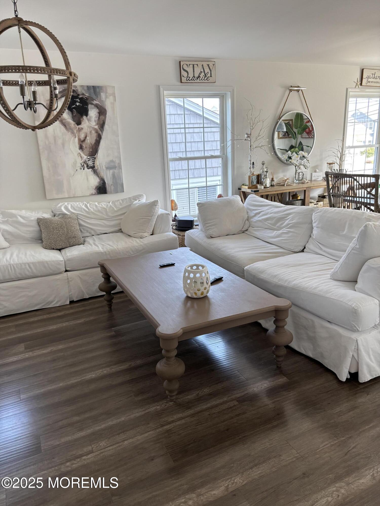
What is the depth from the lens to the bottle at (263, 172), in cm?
535.2
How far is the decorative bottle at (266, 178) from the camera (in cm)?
526.8
